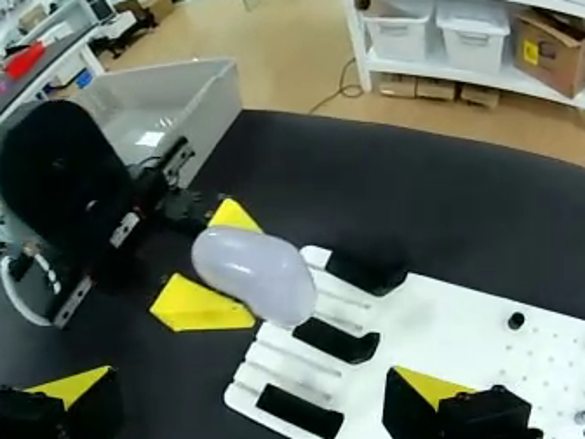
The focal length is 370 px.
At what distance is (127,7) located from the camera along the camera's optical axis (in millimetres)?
3155

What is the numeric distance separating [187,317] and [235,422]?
159mm

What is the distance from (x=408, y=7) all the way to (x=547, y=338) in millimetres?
1584

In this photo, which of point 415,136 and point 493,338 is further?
point 415,136

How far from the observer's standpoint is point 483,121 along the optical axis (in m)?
1.41

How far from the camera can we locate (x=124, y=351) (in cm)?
31.8

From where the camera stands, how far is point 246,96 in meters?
1.94

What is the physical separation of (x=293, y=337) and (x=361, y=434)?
90 millimetres

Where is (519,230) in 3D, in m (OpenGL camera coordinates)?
(0.210, -0.007, -0.294)

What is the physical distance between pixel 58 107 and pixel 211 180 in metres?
0.28

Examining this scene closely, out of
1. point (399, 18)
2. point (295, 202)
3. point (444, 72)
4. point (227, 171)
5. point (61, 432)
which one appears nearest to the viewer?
point (61, 432)

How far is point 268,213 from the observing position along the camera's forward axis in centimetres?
38.0

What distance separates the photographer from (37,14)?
116.35 inches

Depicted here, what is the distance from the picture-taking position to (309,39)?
2184 millimetres

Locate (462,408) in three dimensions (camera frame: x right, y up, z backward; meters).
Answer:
(0.040, -0.042, -0.070)

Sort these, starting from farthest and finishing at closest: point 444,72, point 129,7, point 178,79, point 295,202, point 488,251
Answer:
point 129,7
point 444,72
point 178,79
point 295,202
point 488,251

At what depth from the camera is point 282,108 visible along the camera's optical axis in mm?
1788

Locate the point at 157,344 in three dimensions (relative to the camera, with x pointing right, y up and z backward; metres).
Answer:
(-0.125, -0.116, -0.314)

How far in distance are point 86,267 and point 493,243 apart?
1.030ft

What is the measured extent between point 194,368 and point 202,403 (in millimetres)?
33

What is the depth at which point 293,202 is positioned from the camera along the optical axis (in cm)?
38.0

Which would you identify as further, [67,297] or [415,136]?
[415,136]

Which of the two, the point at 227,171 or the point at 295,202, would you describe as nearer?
the point at 295,202
